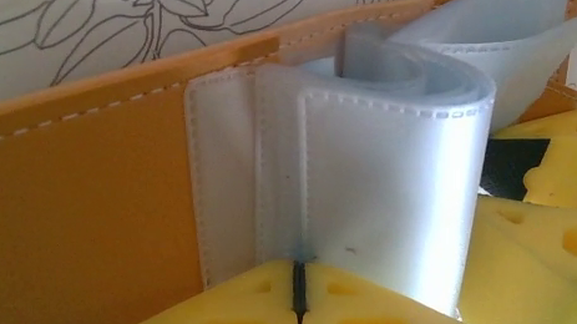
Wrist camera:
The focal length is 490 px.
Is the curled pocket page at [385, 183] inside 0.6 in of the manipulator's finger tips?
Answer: No
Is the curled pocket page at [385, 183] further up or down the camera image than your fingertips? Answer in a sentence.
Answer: In the camera image, the curled pocket page at [385, 183] appears further up.
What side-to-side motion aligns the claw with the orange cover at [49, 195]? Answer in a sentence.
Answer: To be in line with the orange cover at [49, 195], the fingertips should slide 0.034 m to the left.
